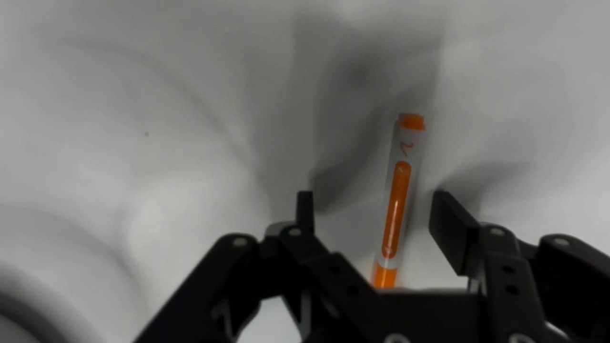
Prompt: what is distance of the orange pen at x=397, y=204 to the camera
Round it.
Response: 16 centimetres

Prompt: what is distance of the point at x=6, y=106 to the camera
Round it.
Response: 17 centimetres

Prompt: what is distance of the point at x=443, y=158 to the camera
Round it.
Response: 16 centimetres

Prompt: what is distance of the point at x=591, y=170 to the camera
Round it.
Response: 16 centimetres

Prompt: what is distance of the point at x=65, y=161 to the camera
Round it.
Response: 17 centimetres

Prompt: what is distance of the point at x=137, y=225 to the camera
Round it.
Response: 18 centimetres

